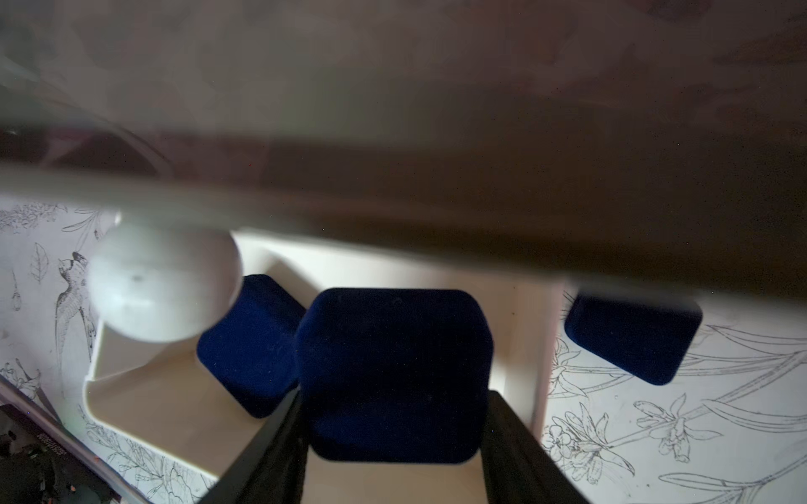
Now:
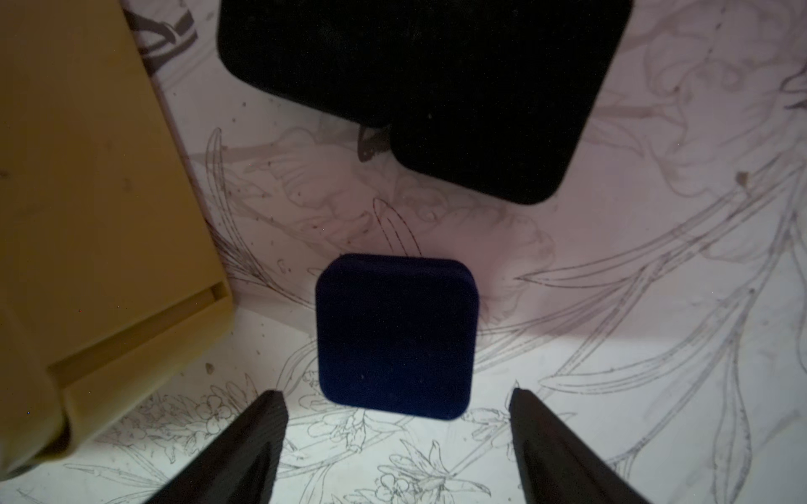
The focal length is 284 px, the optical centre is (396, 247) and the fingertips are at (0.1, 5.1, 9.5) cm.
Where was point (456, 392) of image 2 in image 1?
[668, 367]
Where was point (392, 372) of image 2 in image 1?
[631, 338]
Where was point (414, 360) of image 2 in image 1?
[648, 337]
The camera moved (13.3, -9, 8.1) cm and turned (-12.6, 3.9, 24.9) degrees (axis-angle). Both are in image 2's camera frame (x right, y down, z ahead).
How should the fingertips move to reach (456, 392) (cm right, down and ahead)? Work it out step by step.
Same point in image 1: (668, 367)
Lens distortion: small
With the camera's turn undone = (668, 367) rotated by (12.6, -3.9, -24.9) degrees = (638, 187)
Disparity in y = 187 - 392 = -205 px
Pixels from centre = 187 - 247 = -60 px
Depth = (focal length × move down - pixels from centre × move ahead) / disparity = (284 × (-9) - (-60) × 8.1) / (-205) = (-2556 - (-486)) / (-205) = -2070 / (-205) = 10.1 cm
Right of the camera ≈ 2.1 cm
Down from the camera ≈ 4.8 cm
Offset = (right, down, depth) - fingertips = (2.1, 4.8, 10.1) - (0.1, 5.1, 9.5) = (2.0, -0.3, 0.6) cm
Between the fingers? maybe
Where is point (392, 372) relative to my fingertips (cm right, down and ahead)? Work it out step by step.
Same point in image 1: (631, 338)
Lens distortion: small
With the camera's turn undone = (631, 338) rotated by (12.6, -3.9, -24.9) degrees = (601, 176)
Disparity in x = 601 - 392 = 209 px
Pixels from centre = 601 - 396 = 205 px
Depth = (focal length × move right - pixels from centre × move ahead) / disparity = (284 × 13.3 - 205 × 8.1) / 209 = (3777.2 - 1660.5) / 209 = 2116.7 / 209 = 10.1 cm
Right of the camera ≈ -0.1 cm
Down from the camera ≈ 4.2 cm
Offset = (right, down, depth) - fingertips = (-0.1, 4.2, 10.1) - (0.1, 5.1, 9.5) = (-0.2, -0.9, 0.6) cm
Between the fingers? maybe
